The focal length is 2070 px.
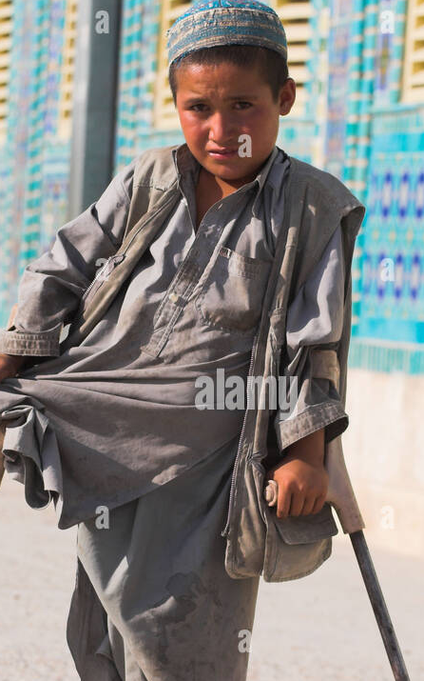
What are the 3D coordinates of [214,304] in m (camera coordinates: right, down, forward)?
(0.00, -0.07, 3.99)

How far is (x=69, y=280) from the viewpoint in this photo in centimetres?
412

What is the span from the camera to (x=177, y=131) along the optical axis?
13.3m

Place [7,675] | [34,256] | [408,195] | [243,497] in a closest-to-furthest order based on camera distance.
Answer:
[243,497] → [7,675] → [408,195] → [34,256]

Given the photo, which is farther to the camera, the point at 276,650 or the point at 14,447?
the point at 276,650

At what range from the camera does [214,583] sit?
3.99m

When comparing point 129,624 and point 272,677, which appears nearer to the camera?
point 129,624

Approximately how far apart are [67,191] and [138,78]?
4.23 ft

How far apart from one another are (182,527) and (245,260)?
529 mm

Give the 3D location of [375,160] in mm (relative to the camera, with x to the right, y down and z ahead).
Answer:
(880, -963, 11170)

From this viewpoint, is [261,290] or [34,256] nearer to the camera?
[261,290]

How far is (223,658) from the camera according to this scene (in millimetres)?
3999

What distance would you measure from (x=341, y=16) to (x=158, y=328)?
779cm

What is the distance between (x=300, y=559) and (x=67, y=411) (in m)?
0.54

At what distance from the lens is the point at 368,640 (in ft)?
25.2

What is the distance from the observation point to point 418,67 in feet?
36.1

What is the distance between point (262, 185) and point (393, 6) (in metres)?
7.31

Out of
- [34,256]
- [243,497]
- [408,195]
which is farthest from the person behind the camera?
[34,256]

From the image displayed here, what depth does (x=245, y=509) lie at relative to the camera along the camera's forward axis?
12.9ft

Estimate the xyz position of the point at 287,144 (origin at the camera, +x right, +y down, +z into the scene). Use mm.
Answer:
(445, -1149, 12250)

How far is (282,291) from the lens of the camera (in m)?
3.96

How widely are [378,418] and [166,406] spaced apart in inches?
276

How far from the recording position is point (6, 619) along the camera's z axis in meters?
7.76
